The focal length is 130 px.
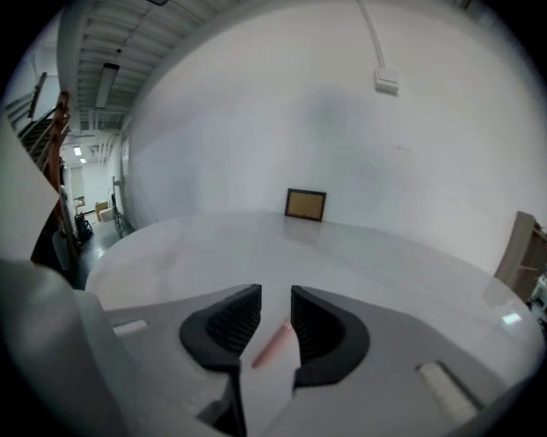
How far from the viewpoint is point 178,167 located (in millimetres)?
898

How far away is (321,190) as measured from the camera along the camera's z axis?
530 millimetres

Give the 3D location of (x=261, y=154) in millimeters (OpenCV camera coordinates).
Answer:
(-57, -307, 598)

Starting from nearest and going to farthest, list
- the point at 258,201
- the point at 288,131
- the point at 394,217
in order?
the point at 394,217 < the point at 288,131 < the point at 258,201

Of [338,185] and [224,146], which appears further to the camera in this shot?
[224,146]

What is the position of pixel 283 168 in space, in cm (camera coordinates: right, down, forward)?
(4.5, -22.5, 57.3)

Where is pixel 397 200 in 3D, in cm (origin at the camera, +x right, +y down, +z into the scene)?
(49.7, -7.2, 41.0)

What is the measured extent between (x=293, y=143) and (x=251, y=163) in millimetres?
224

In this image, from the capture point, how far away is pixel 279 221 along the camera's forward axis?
21.04 inches

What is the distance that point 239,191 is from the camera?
696 mm

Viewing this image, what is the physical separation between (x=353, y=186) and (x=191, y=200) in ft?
3.38

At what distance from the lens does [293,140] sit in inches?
20.74

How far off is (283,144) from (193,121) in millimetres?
740

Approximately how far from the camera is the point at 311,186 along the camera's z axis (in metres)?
0.54

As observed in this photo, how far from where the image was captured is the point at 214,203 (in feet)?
2.62

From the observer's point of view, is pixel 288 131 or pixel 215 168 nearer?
pixel 288 131

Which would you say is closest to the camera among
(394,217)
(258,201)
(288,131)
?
(394,217)

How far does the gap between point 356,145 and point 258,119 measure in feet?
1.53

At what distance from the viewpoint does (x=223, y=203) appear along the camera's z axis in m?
0.76

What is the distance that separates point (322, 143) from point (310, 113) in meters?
0.15

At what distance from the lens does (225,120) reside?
0.64 metres

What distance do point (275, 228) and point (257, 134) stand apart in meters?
0.47

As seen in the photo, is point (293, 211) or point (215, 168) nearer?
point (293, 211)
